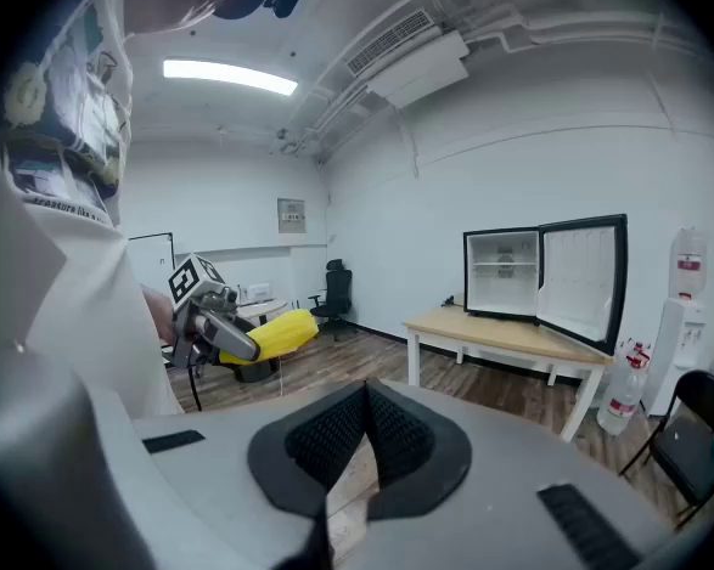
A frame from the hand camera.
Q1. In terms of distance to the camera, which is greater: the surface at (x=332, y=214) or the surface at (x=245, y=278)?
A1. surface at (x=332, y=214)

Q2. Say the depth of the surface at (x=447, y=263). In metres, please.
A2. 1.74

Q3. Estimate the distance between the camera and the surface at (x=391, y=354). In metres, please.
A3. 2.10

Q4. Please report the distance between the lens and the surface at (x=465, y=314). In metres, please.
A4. 1.00

